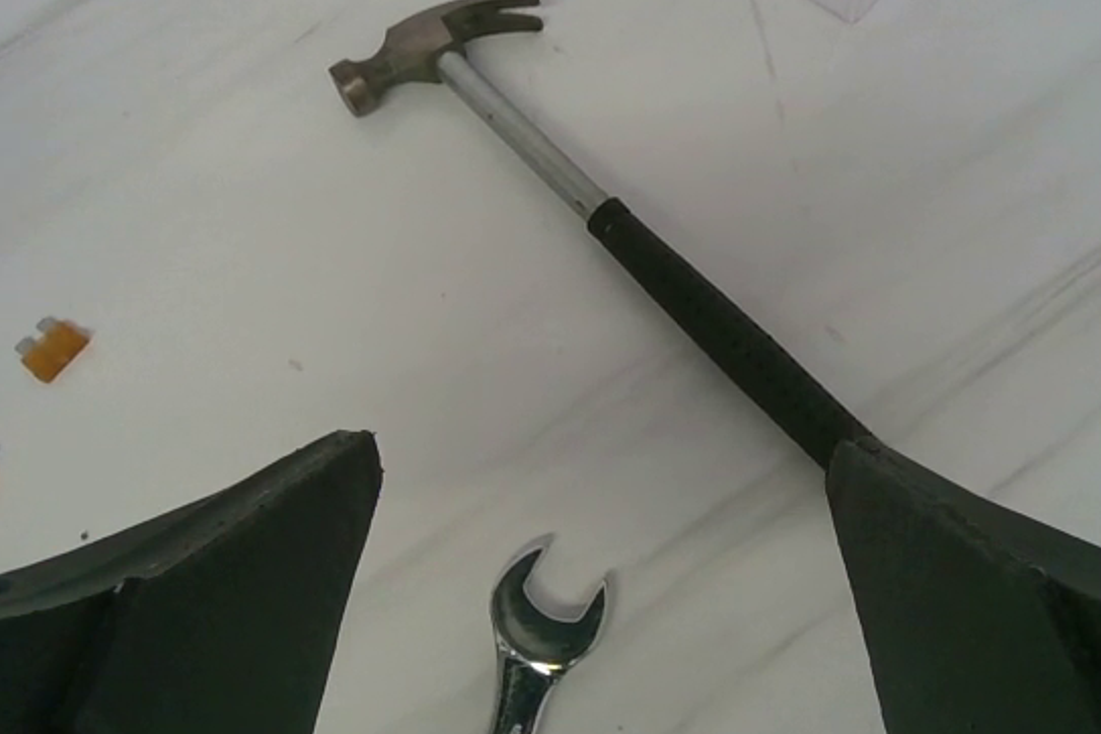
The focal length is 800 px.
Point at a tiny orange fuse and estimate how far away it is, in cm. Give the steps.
Position in the image: (47, 351)
Opposite edges: (28, 369), (73, 325)
Size in the image = √((73 − 28)² + (369 − 325)²) = 63 px
Physical size ≈ 2.0 cm
Distance = focal length × physical size ÷ size in the image = 800 × 2.0 ÷ 63 = 25.4 cm
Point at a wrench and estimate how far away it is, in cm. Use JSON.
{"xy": [538, 645], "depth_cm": 23.0}
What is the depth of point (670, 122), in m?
0.29
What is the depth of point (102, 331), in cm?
26.9
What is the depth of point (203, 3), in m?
0.32
